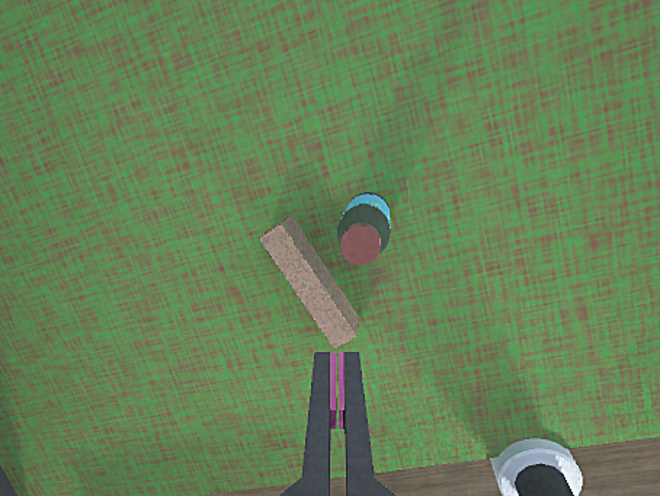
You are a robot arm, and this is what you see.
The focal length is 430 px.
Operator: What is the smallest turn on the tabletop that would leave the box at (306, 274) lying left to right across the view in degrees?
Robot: 57 degrees
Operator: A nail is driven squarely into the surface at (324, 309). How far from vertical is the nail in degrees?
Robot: 0 degrees
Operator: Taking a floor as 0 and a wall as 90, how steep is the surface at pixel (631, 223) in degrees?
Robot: 0 degrees
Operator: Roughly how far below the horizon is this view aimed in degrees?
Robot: 73 degrees
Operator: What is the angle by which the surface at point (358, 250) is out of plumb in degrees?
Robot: 90 degrees
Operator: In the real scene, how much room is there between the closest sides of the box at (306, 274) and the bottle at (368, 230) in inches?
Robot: 1.9 inches
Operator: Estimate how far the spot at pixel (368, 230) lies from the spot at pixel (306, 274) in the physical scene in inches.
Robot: 5.0 inches
